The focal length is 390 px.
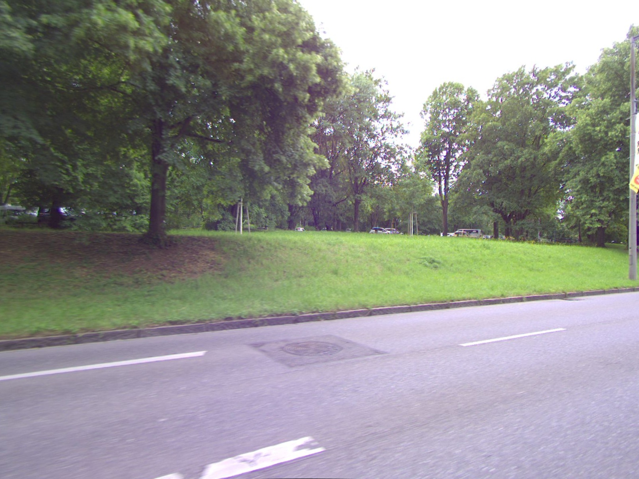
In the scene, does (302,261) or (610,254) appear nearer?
(302,261)

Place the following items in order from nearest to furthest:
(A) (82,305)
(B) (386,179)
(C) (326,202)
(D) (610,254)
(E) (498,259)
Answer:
(A) (82,305)
(E) (498,259)
(D) (610,254)
(C) (326,202)
(B) (386,179)

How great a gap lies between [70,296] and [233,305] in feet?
12.3

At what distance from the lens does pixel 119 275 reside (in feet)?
33.8

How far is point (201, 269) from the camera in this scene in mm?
11661

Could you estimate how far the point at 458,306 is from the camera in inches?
410

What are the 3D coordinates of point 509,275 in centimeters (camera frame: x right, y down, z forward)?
(746, 135, 1564)

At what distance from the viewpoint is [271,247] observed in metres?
14.4

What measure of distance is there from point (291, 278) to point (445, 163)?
46138 mm

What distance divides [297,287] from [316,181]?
29672 millimetres

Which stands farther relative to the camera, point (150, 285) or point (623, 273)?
point (623, 273)

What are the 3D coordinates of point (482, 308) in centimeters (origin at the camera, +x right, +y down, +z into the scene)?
(412, 169, 1006)

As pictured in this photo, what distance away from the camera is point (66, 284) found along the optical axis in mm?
9523

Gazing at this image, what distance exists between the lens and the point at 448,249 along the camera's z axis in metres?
19.0

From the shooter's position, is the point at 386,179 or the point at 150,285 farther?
the point at 386,179

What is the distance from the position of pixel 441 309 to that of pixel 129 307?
720cm

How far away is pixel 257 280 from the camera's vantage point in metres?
11.1

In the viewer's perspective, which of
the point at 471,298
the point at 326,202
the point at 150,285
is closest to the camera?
the point at 150,285

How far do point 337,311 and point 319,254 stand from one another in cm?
579

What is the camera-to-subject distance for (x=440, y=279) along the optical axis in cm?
1356

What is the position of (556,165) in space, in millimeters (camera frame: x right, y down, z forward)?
(20754, -6255, 35180)

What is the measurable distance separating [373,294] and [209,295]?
413cm

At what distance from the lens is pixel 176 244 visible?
12763 millimetres
